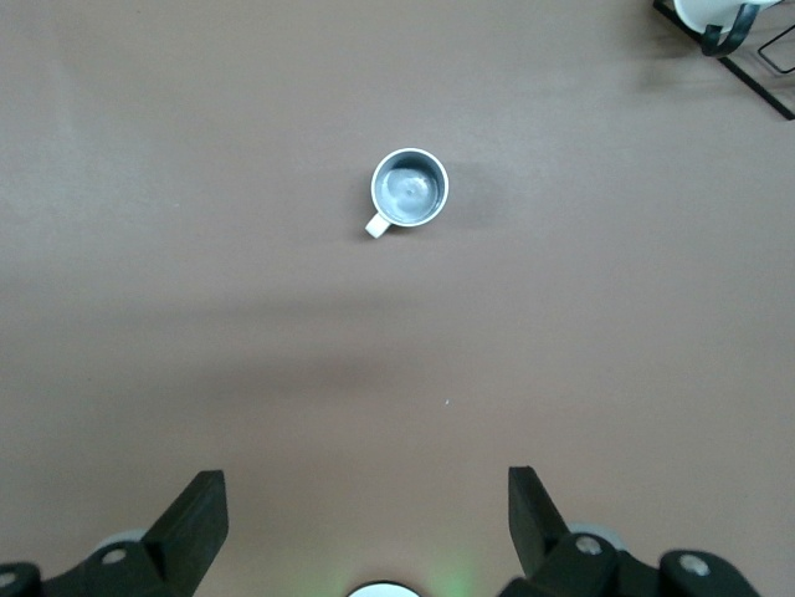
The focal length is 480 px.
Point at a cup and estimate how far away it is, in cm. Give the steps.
Position in the image: (410, 185)
Endpoints: (404, 225), (415, 148)
Size in pixels = √((415 − 404)² + (225 − 148)²) = 78 px
Real size ≈ 9.5 cm
Distance = focal length × real size ÷ size in pixels = 480 × 9.5 ÷ 78 = 58.5 cm
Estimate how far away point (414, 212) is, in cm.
60.2
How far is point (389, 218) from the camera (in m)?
0.564
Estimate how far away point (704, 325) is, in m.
0.624
